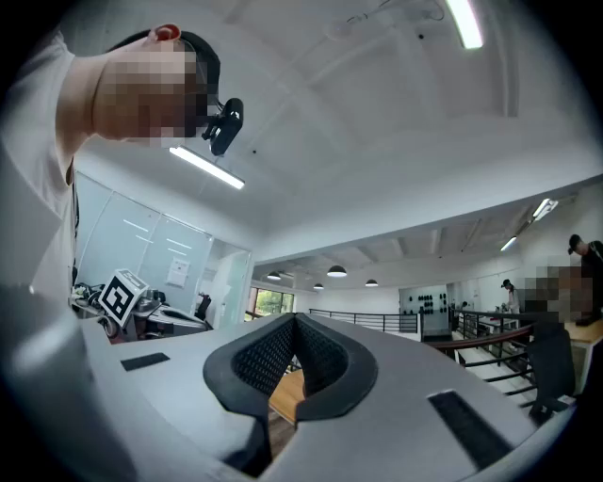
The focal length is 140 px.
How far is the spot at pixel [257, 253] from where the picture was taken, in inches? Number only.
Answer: 130.2
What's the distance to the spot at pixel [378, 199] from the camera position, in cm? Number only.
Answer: 174.5
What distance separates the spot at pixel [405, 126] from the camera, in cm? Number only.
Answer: 153.9
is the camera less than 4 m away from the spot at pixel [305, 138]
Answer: yes
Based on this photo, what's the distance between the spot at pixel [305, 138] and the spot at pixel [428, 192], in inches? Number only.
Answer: 75.6
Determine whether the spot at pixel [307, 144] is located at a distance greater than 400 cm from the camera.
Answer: no
